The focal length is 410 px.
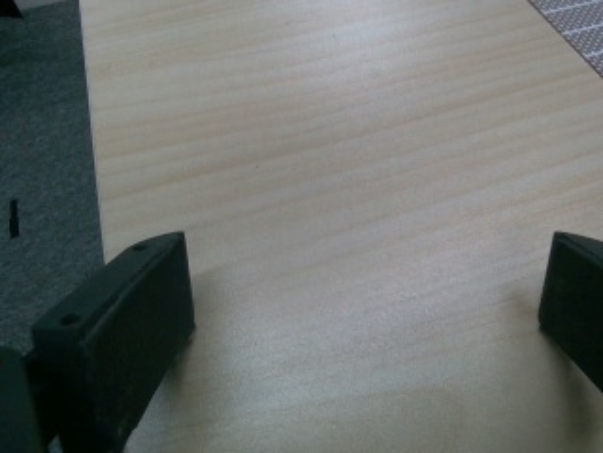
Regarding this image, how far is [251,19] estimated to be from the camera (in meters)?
0.155

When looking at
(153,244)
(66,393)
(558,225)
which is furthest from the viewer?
(558,225)

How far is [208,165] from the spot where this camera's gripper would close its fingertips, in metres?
0.052

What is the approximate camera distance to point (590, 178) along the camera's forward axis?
0.374 ft

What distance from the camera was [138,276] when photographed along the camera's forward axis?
0.069m

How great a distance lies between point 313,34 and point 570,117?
0.092 m

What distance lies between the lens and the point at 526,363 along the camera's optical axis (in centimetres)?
9.1

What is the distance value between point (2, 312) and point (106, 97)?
0.841 metres

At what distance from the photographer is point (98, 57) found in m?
0.148

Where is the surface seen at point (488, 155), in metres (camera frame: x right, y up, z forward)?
(0.056, 0.021, 0.120)

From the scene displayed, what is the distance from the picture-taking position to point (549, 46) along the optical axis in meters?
0.141

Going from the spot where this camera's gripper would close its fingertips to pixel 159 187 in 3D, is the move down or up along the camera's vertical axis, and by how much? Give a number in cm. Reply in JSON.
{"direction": "up", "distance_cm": 1.9}

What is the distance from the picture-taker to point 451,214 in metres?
0.111

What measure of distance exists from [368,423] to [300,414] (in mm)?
15

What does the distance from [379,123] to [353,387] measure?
0.079m

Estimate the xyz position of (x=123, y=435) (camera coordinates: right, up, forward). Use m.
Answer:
(-0.028, -0.033, 0.066)

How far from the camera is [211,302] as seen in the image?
0.336 ft

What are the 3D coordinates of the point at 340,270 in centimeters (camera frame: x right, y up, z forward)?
(1.0, -1.1, 10.5)

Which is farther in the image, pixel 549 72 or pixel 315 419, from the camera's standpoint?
pixel 549 72

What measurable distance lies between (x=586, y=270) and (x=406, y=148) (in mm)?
64

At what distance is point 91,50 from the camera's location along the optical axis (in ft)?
0.493

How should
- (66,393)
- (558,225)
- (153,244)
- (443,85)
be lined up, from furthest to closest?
(443,85) > (558,225) > (153,244) > (66,393)

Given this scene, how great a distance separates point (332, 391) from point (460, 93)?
101 mm

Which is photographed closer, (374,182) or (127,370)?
(127,370)

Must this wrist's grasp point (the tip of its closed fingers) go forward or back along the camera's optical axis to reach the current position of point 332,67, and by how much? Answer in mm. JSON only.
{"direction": "forward", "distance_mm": 28}

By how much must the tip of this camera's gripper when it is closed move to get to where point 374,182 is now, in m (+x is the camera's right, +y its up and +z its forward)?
(0.005, 0.020, 0.004)

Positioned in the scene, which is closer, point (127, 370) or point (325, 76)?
point (127, 370)
